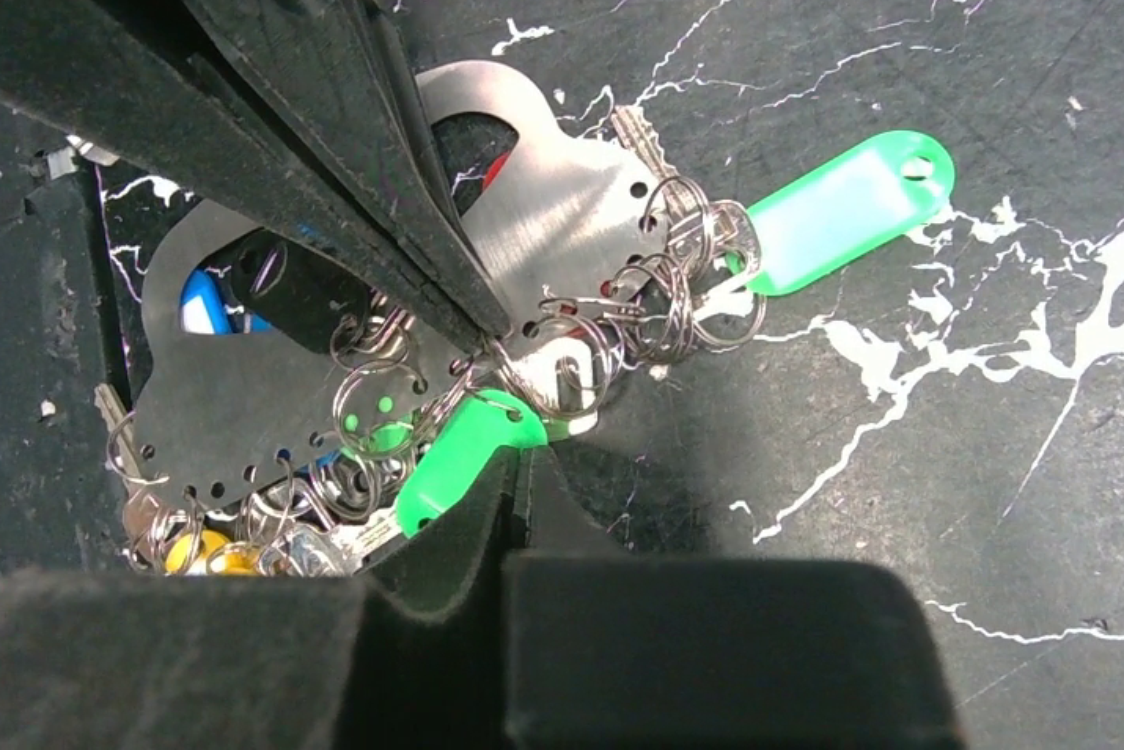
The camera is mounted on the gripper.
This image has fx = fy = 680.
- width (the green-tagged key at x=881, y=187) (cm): 2.1
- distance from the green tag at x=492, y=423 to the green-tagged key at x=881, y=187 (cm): 9.8
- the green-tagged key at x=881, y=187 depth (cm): 14.6
